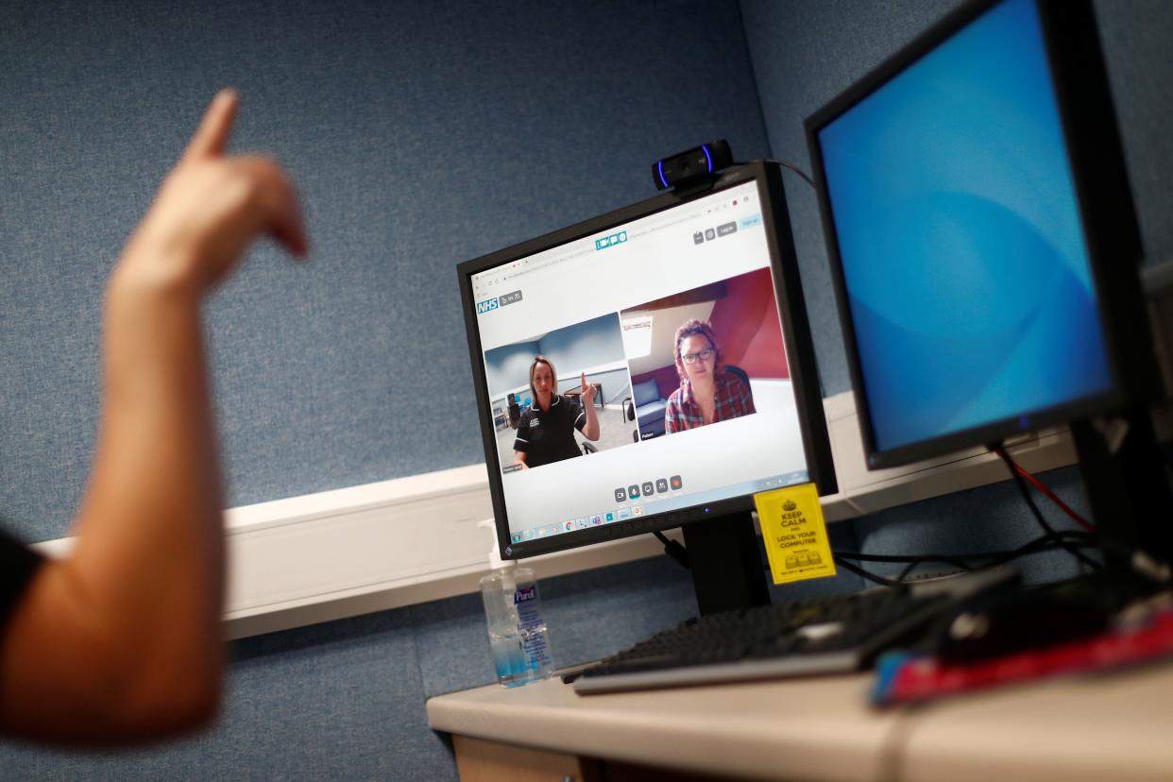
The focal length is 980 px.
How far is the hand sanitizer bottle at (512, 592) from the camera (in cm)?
141.5
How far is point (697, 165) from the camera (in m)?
1.231
